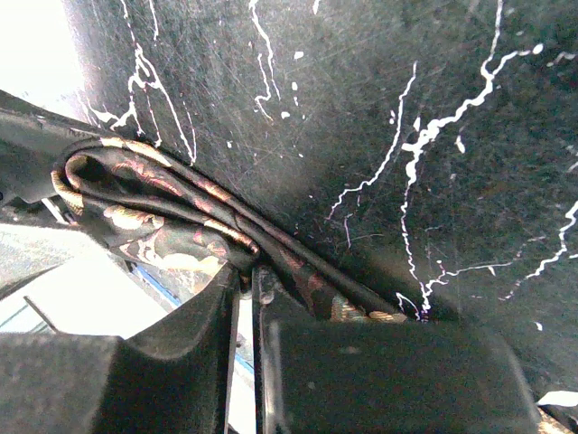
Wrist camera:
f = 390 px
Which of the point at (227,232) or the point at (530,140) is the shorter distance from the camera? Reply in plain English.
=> The point at (530,140), by the look of it.
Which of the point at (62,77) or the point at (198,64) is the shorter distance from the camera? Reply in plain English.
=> The point at (198,64), by the look of it.
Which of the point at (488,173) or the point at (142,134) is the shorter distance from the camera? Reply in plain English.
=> The point at (488,173), by the look of it.
